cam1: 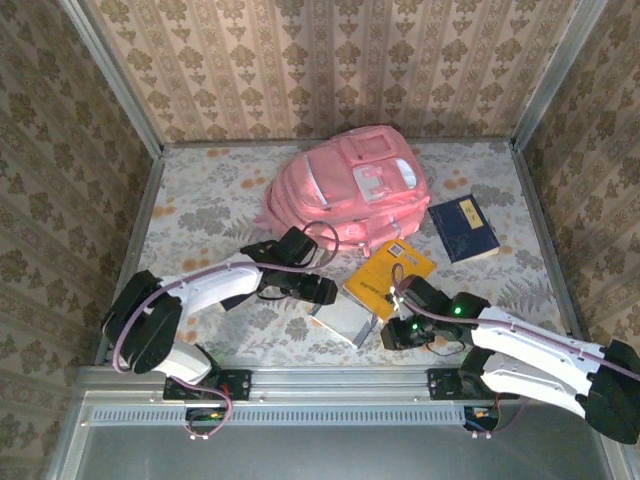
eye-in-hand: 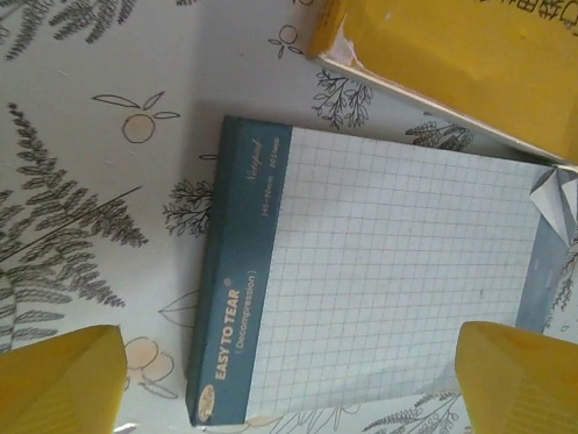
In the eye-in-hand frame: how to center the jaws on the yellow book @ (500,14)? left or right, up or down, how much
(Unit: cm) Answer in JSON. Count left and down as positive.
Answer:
{"left_cm": -7.0, "down_cm": -5.6}
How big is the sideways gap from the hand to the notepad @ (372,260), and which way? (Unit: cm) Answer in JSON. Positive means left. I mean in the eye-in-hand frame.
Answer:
{"left_cm": -2.7}
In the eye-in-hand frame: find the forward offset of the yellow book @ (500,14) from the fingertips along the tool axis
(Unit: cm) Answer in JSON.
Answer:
{"value_cm": 8.8}
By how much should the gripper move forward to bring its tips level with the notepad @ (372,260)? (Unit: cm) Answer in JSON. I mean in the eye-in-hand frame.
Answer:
{"value_cm": 5.2}
